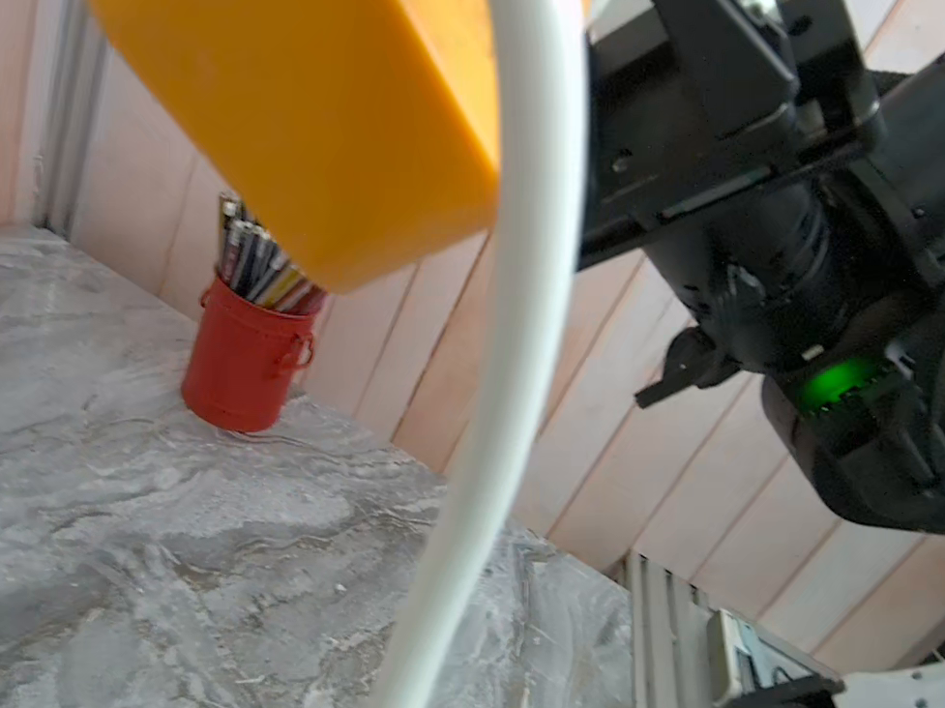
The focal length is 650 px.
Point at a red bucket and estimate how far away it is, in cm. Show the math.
Position in the image: (250, 352)
Edge pixels: (195, 345), (292, 379)
Size in pixels = √((292 − 195)² + (379 − 345)²) = 103 px
Actual size ≈ 8.2 cm
Distance = focal length × actual size ÷ size in pixels = 650 × 8.2 ÷ 103 = 51.7 cm
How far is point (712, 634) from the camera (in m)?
0.602
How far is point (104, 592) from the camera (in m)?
0.388
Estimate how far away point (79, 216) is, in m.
0.722
